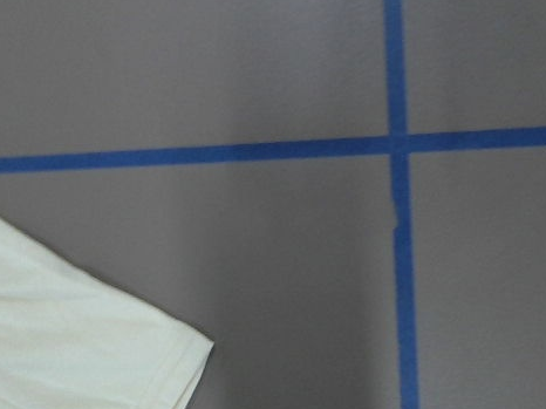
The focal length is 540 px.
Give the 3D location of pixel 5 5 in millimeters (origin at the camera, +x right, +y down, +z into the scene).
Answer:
(-166, -124, 340)

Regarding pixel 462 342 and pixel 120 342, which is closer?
pixel 462 342

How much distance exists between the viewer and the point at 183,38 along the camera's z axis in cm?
31.5

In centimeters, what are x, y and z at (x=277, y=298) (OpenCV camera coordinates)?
(0.2, 5.3, 30.6)

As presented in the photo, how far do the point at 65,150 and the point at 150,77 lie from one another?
7.0 cm

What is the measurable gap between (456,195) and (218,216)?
13.2 centimetres

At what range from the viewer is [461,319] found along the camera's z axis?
11.19 inches

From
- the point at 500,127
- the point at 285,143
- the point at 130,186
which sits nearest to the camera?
the point at 500,127

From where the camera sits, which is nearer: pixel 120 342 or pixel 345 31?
pixel 345 31

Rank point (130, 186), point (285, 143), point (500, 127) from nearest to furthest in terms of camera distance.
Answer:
point (500, 127), point (285, 143), point (130, 186)

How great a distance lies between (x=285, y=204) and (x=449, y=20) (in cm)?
13.2

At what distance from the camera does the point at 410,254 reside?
11.39 inches

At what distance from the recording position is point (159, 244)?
1.053 ft

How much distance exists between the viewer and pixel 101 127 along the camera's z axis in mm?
327

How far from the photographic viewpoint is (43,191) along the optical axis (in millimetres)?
337

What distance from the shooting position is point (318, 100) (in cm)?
29.8

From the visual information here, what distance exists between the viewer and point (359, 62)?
0.962 ft

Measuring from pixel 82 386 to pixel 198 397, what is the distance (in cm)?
7.2

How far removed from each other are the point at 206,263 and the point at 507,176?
6.75 inches

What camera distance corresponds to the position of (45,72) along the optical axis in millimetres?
335

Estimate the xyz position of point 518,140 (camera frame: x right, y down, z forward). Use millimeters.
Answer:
(127, -33, 276)

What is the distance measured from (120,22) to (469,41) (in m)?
0.200

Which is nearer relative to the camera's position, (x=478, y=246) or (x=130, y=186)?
(x=478, y=246)
